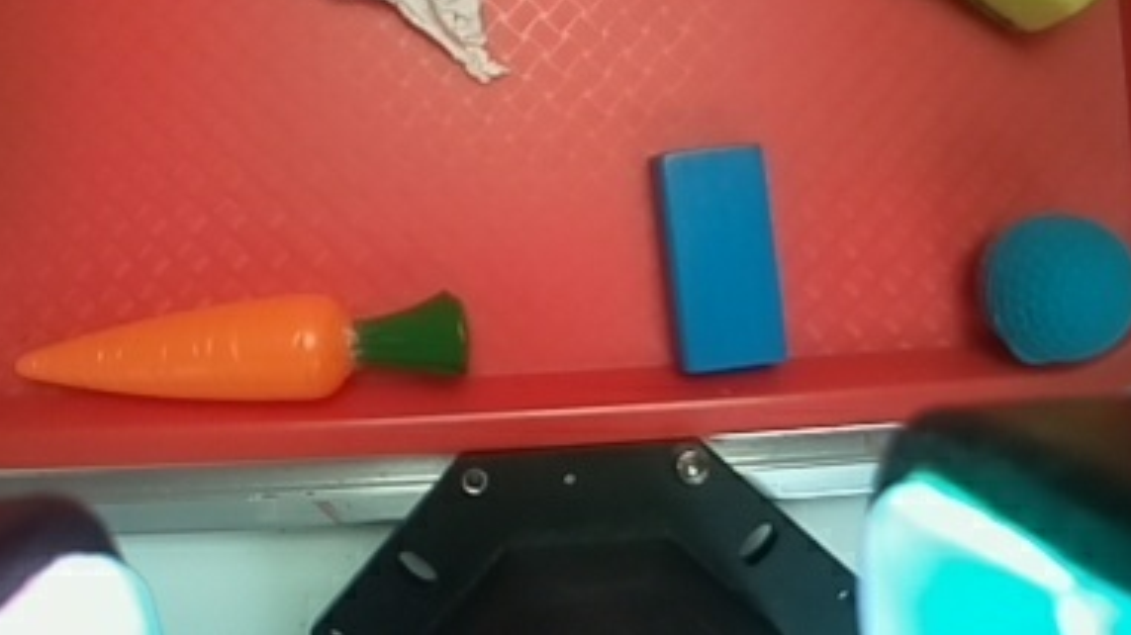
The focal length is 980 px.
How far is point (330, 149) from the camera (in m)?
0.28
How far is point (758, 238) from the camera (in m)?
0.27
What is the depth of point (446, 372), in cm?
27.5
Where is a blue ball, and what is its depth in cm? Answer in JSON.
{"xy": [1061, 286], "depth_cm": 26.1}
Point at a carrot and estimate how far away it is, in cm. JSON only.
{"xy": [289, 345], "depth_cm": 26.3}
